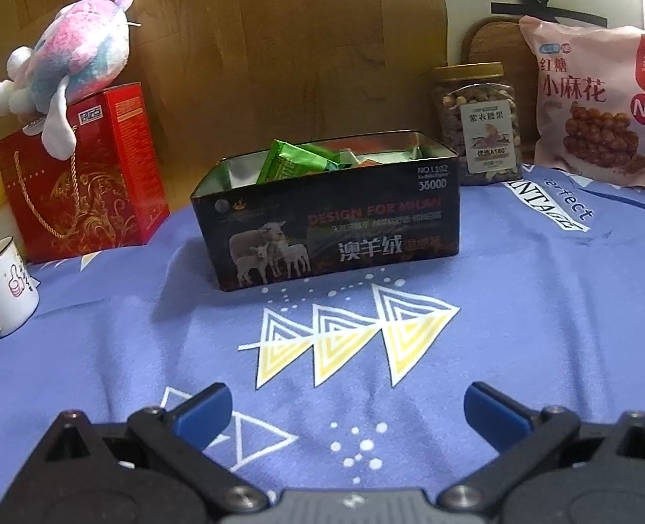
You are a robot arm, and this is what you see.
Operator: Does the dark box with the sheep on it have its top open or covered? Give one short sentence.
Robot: The box's top is open.
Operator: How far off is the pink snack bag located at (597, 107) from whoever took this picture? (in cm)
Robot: 34.9
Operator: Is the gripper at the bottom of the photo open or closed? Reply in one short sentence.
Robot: The gripper is open.
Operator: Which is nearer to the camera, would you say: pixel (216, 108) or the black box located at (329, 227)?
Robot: black box located at (329, 227)
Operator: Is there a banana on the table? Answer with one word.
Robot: No
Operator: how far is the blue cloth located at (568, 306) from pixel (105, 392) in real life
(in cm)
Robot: 32.9
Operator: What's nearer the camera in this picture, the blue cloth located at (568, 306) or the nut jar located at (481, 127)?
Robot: blue cloth
